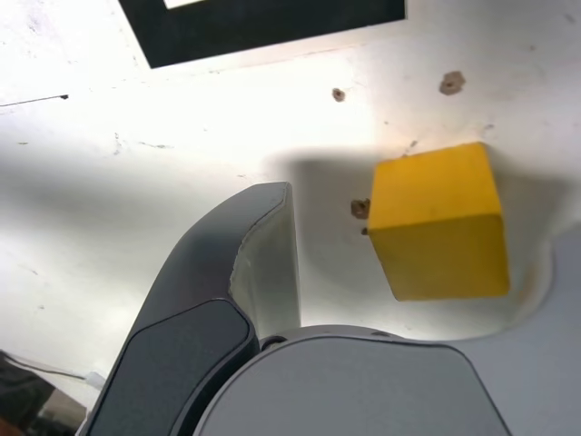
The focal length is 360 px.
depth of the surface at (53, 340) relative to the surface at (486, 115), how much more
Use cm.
29.9 centimetres farther.
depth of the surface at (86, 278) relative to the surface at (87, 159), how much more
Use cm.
9.8 centimetres farther.
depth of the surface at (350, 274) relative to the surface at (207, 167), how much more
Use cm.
2.9 centimetres farther.
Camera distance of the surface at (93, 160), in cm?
Its depth is about 18.7 centimetres.
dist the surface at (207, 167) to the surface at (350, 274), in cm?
About 9.8 centimetres.
